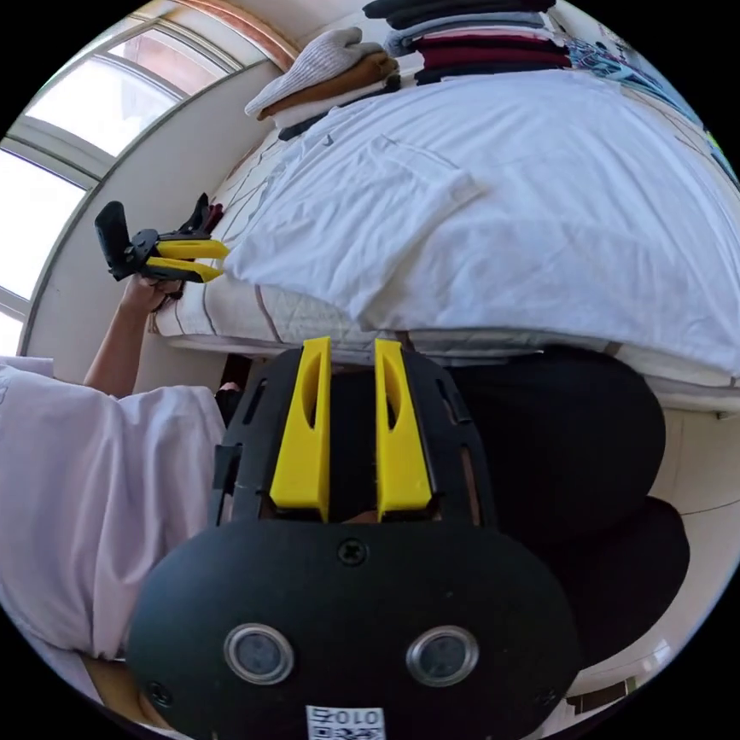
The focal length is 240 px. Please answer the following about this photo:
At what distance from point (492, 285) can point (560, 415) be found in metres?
0.091

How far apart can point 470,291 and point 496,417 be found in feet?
0.270

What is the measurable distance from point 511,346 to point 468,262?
75mm

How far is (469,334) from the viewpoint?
177 mm

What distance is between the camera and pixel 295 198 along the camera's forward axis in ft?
0.815

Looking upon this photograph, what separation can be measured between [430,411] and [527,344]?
13.1 cm

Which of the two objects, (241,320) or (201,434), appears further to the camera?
(241,320)

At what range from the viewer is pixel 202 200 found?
42.3cm

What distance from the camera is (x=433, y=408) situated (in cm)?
8.4

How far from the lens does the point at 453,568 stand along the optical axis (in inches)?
1.61

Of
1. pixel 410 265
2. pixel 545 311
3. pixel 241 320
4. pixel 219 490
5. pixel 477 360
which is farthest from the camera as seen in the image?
pixel 241 320

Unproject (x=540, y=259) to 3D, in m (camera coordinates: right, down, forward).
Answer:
(0.109, -0.070, 0.121)

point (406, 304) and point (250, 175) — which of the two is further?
point (250, 175)

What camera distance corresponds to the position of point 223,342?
0.409m

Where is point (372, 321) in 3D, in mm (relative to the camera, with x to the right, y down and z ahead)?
(2, -39, 189)

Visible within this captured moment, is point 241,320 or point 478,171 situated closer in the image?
point 478,171

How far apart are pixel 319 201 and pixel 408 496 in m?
0.280

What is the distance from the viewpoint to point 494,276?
0.453 ft

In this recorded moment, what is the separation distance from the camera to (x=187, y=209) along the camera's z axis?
28.15 inches

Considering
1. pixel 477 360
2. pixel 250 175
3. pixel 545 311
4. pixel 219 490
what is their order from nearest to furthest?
1. pixel 219 490
2. pixel 545 311
3. pixel 477 360
4. pixel 250 175

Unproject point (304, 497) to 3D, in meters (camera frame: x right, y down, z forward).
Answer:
(-0.018, 0.035, 0.058)

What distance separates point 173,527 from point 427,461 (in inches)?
7.97

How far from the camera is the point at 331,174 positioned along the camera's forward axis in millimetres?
230
